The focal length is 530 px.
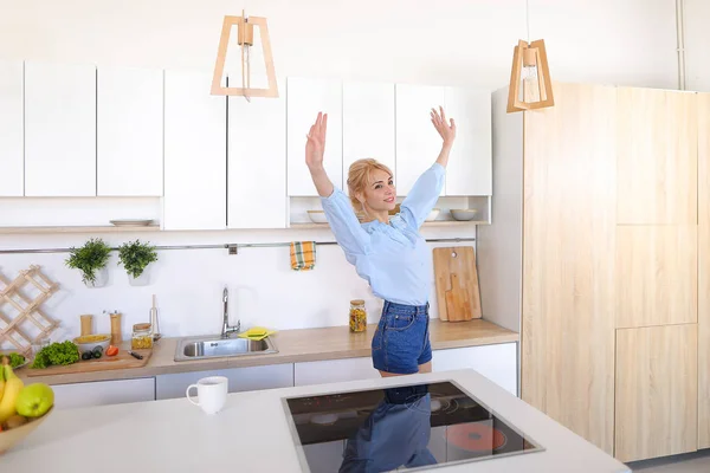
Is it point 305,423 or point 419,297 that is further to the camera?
point 419,297

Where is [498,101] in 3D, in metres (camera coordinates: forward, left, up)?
(2.94, -0.80, 0.75)

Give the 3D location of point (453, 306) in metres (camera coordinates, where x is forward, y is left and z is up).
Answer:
(3.08, -0.58, -0.41)

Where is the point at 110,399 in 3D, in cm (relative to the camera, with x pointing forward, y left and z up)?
(225, 104, -69)

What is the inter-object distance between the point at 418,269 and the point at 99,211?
1.69m

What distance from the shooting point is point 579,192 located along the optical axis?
2.79m

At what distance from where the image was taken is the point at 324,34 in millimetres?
3029

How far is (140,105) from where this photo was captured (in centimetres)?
248

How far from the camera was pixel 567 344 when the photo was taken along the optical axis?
9.20 feet

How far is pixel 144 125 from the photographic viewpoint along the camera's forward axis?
98.0 inches

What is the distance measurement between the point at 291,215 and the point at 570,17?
2244 millimetres

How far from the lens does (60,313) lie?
2680mm

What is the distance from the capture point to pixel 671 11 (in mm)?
3600

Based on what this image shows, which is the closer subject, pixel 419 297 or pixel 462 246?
pixel 419 297

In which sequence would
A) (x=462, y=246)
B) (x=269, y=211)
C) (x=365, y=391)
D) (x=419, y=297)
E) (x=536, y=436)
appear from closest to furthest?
(x=536, y=436) → (x=365, y=391) → (x=419, y=297) → (x=269, y=211) → (x=462, y=246)

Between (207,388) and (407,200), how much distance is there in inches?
47.8

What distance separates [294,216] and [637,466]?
2.39 metres

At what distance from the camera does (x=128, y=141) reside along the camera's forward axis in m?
2.48

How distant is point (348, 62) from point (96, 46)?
1.34m

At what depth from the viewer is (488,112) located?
2.94 metres

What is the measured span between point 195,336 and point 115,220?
729 millimetres

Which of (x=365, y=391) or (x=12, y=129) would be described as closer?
(x=365, y=391)

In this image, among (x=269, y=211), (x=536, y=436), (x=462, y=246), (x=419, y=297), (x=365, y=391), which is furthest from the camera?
(x=462, y=246)
